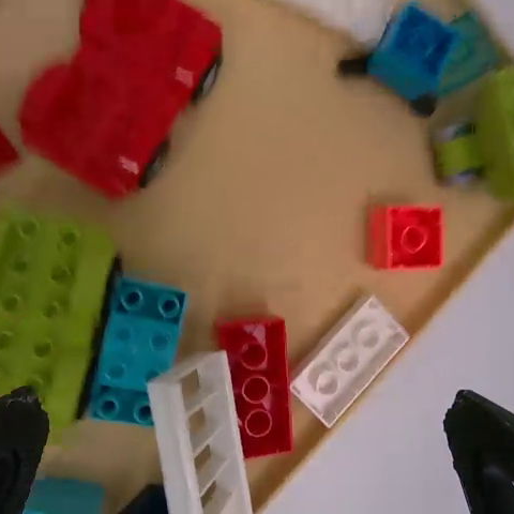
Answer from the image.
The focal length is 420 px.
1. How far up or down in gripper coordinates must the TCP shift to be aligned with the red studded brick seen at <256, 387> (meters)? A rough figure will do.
0.07 m down
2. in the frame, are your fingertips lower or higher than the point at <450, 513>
higher
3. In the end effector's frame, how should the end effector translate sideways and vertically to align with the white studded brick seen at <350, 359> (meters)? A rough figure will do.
0.06 m to the right, then 0.07 m down
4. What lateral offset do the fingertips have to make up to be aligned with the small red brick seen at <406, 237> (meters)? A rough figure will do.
0.08 m to the right
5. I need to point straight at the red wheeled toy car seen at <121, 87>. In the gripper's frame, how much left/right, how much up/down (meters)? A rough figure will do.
0.05 m to the left, then 0.06 m up
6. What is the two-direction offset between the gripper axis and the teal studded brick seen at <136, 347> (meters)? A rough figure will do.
0.05 m to the left, then 0.05 m down
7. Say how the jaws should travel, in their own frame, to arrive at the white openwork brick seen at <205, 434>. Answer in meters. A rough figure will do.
0.02 m to the left, then 0.07 m down, then 0.06 m forward
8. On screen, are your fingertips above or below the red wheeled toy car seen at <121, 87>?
below
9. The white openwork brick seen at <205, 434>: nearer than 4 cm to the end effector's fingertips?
no
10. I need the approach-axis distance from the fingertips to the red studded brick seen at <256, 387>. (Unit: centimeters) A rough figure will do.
around 8 cm
